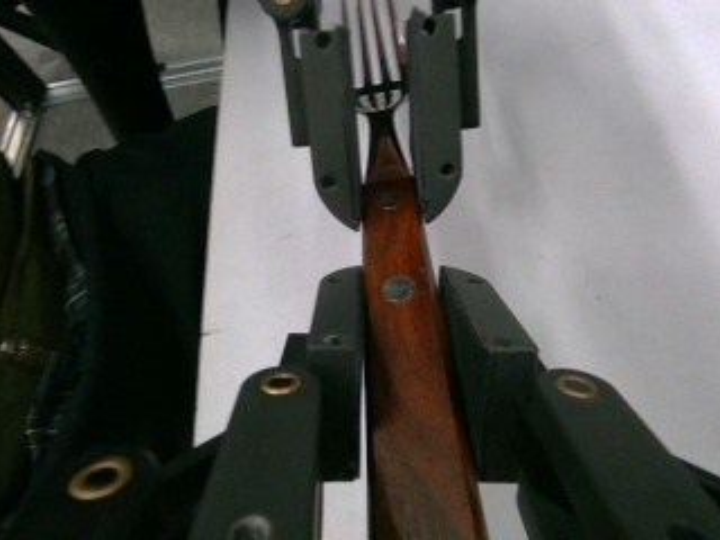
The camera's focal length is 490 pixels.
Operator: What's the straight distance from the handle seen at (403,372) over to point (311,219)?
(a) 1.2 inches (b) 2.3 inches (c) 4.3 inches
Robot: c
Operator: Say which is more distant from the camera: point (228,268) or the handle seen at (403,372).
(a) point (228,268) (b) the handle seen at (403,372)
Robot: a
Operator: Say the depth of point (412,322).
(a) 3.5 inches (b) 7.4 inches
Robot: a
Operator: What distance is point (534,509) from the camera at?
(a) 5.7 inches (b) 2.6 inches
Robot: b
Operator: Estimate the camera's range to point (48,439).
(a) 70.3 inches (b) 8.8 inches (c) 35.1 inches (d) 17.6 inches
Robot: b
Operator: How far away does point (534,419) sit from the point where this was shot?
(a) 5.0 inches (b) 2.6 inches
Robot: b
